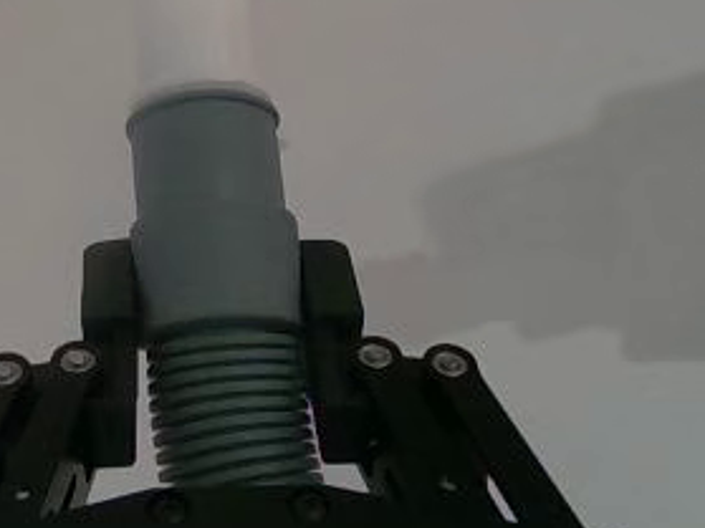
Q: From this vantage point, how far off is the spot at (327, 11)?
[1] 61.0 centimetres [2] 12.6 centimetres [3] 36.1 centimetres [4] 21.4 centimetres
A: [3]
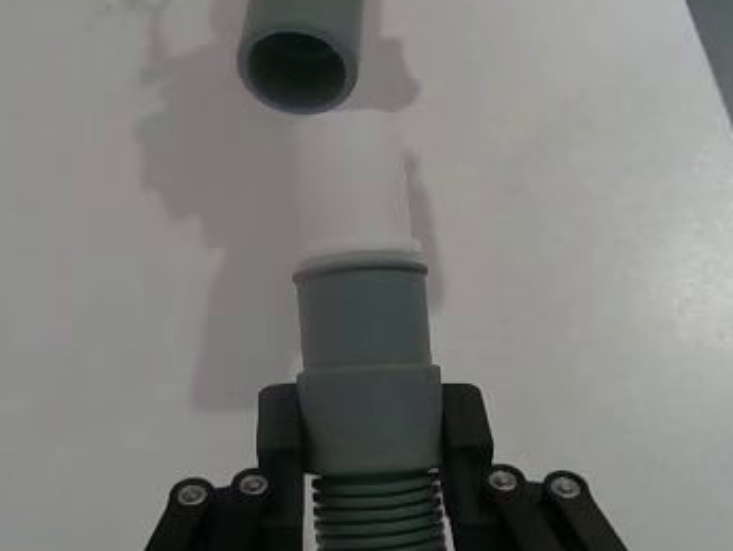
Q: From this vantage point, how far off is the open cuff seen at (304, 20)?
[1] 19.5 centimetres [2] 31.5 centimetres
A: [1]
